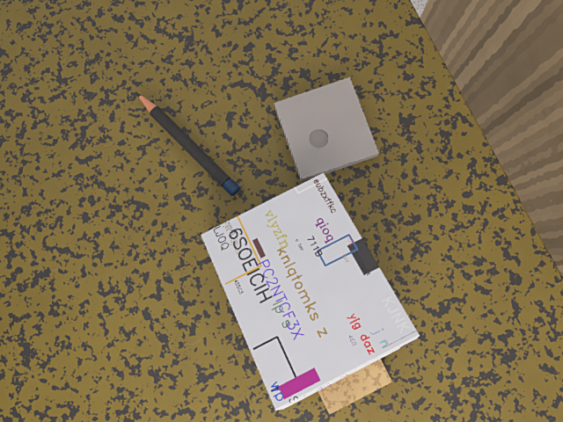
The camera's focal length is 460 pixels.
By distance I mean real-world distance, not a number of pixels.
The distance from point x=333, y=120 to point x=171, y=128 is 0.127 meters.
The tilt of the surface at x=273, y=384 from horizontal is 16 degrees.
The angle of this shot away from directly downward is 8 degrees.
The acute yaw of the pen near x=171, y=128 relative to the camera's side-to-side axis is 45 degrees.
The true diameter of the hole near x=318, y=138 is 0.015 meters.
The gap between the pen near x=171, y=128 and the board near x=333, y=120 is 0.047 meters.
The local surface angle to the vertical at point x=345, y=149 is 90 degrees.
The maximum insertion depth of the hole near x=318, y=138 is 0.004 meters.
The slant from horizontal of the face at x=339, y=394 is 0 degrees.
